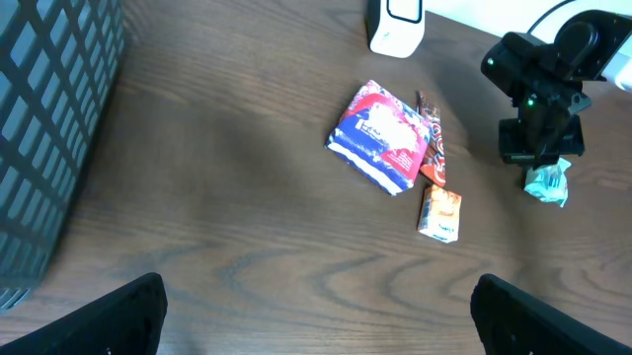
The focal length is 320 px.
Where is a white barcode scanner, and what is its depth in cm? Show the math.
Pixel: (396, 16)
Endpoints: (367, 29), (424, 29)
Size in pixels = 424 - 367 = 57 px
Physical size ~ 9.5 cm
Distance = focal length * physical size / size in pixels = 320 * 9.5 / 57 = 53.3 cm
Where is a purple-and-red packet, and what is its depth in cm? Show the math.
Pixel: (380, 134)
Endpoints: (346, 111), (420, 165)
Size in pixels = sqrt((420 - 346)**2 + (165 - 111)**2) = 92 px
Physical size ~ 13.8 cm
Distance = focal length * physical size / size in pixels = 320 * 13.8 / 92 = 48.0 cm
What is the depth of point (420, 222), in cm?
48.8
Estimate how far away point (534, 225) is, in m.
0.582
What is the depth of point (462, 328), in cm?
45.6
